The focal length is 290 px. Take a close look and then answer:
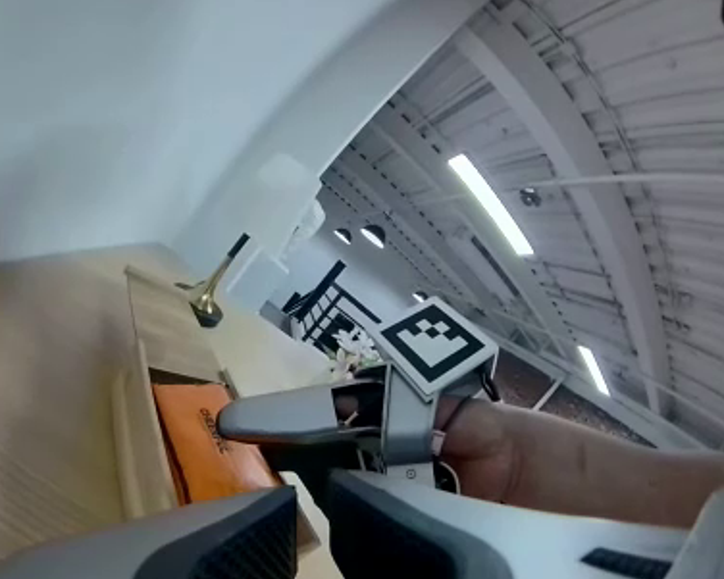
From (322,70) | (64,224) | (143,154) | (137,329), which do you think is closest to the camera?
(137,329)

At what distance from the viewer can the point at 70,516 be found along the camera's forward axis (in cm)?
10.7

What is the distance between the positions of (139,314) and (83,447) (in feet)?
0.530

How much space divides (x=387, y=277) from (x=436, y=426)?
5.149 metres

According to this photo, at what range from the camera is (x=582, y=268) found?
3052mm

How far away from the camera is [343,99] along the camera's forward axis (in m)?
1.126

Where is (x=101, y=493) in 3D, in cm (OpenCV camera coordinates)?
(-20.6, 16.0, 14.1)

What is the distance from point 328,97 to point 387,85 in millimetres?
270

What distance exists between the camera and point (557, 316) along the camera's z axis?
4.160 m

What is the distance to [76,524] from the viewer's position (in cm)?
10.6

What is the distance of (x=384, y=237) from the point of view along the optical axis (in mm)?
4968

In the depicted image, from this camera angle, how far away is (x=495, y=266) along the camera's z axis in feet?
14.035

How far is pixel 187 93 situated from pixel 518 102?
1.982m

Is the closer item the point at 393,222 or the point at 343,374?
the point at 343,374

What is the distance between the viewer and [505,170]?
9.269 ft

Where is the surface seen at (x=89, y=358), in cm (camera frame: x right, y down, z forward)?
(-31.4, 7.2, 24.4)

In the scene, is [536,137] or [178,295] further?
[536,137]

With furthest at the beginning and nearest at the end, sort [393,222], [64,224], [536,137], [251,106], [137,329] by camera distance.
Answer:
1. [393,222]
2. [536,137]
3. [251,106]
4. [64,224]
5. [137,329]

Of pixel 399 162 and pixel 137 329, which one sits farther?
pixel 399 162

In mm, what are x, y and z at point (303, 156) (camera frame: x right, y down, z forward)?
(-223, -541, 1128)

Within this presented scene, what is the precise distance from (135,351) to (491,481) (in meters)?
0.314

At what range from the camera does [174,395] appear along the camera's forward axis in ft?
0.709

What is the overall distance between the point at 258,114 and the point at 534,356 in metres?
5.121
